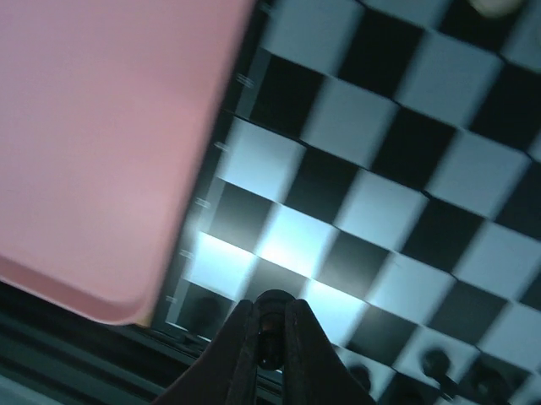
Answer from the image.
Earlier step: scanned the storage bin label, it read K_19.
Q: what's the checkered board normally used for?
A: It's for playing board games such as chess or checkers.
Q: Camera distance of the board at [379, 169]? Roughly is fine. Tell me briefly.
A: 16 centimetres from the camera.
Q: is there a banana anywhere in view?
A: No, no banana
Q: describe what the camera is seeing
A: A dark gripper reaches over a black and white checkered board with a few pieces on it, next to a pink tray-like object.
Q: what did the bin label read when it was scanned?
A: K_19
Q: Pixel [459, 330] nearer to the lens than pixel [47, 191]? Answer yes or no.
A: yes
